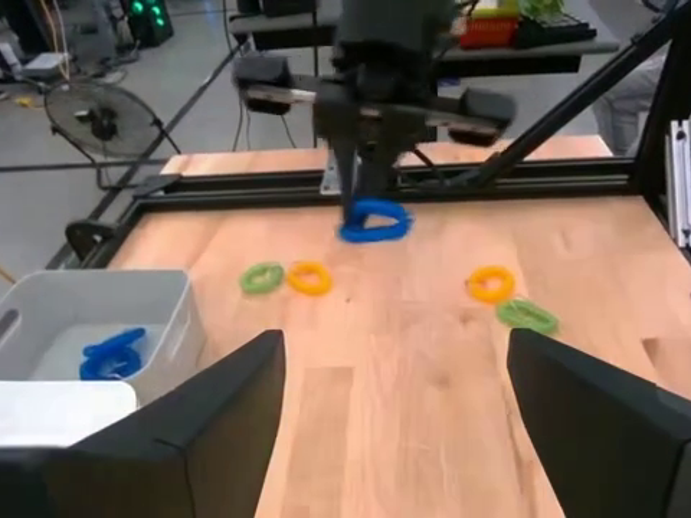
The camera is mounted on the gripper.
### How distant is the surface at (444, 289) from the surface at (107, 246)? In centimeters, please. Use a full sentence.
Measured in 3D, the distance from the surface at (107, 246) to the surface at (444, 289) is 44.8 centimeters.

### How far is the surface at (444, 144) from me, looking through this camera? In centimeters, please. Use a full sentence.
The estimated depth of the surface at (444, 144) from the camera is 77.1 centimeters.

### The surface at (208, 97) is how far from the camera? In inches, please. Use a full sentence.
The surface at (208, 97) lies at roughly 137.5 inches from the camera.

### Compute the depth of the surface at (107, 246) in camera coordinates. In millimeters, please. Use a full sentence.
In this image, the depth of the surface at (107, 246) is roughly 630 millimeters.

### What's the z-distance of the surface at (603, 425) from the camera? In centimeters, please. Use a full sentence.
The range from the camera to the surface at (603, 425) is 7.1 centimeters.

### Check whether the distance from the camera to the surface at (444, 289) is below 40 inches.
Yes

